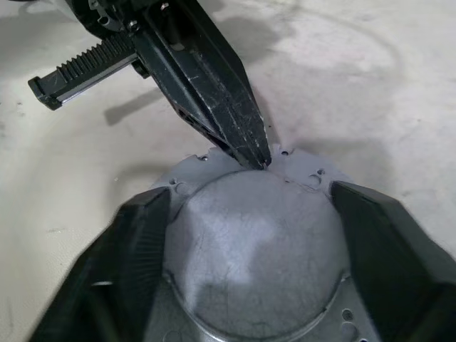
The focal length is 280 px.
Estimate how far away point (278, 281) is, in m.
0.085
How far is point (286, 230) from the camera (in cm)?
9.3
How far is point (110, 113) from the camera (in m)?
0.178
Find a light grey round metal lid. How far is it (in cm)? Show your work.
Location: (257, 259)
Opposite edges: (165, 256), (346, 253)
Span in pixels = √((346 − 165)² + (256 − 253)²) = 181 px
Physical span ≈ 5.8 cm
Distance = focal length × physical span / span in pixels = 280 × 5.8 / 181 = 9.0 cm
